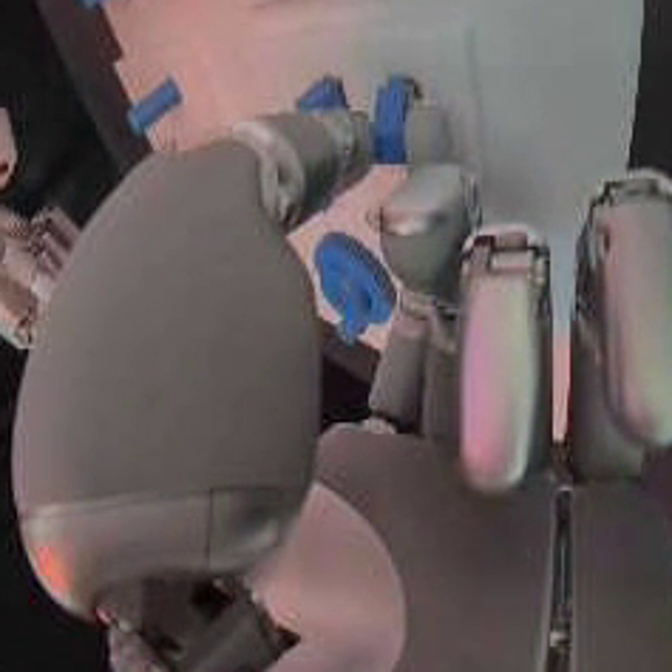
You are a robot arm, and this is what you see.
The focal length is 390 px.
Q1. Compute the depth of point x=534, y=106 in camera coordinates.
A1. Roughly 10.3 centimetres

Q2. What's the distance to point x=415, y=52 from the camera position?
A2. Roughly 11.0 centimetres

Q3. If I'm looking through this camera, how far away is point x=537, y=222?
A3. Roughly 13.2 centimetres

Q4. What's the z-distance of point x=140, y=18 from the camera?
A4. Roughly 21.7 centimetres

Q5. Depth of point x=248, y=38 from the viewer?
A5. Roughly 16.1 centimetres

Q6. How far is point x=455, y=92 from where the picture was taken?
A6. Roughly 11.2 centimetres

